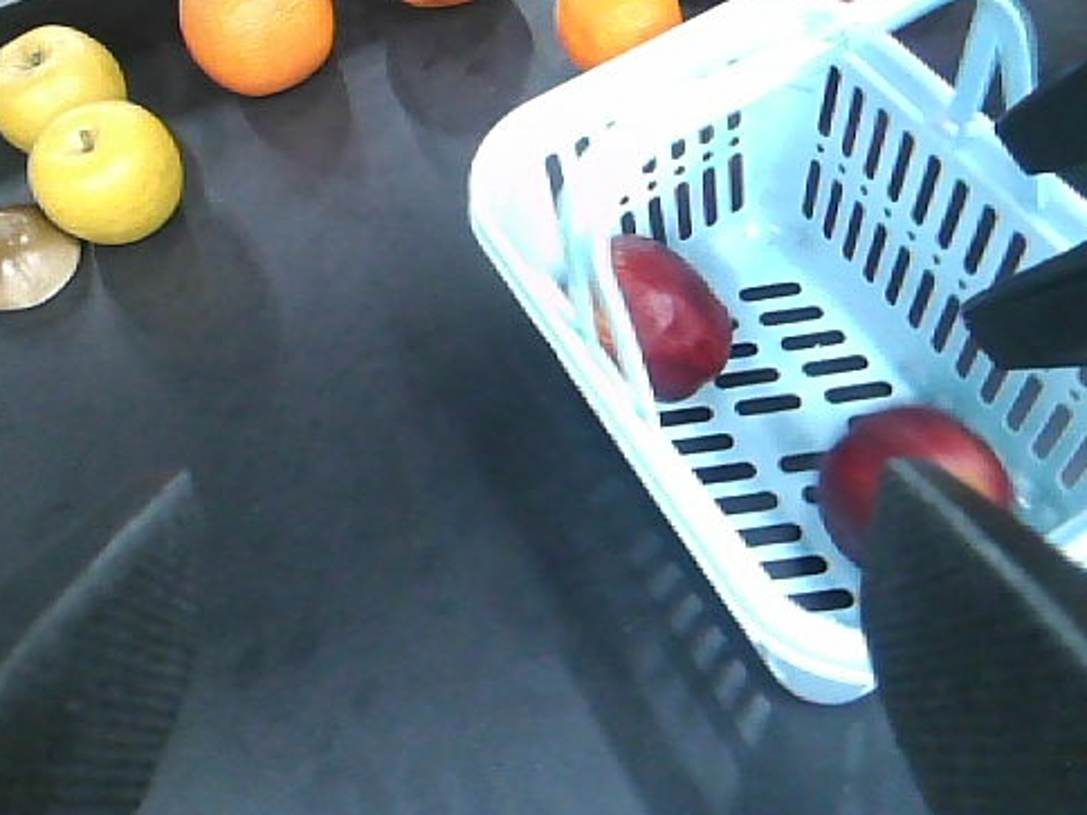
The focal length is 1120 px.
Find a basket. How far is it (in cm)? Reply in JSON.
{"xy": [519, 196], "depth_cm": 48.5}
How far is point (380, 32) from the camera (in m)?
0.750
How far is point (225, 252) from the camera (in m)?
0.655
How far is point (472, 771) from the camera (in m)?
0.475
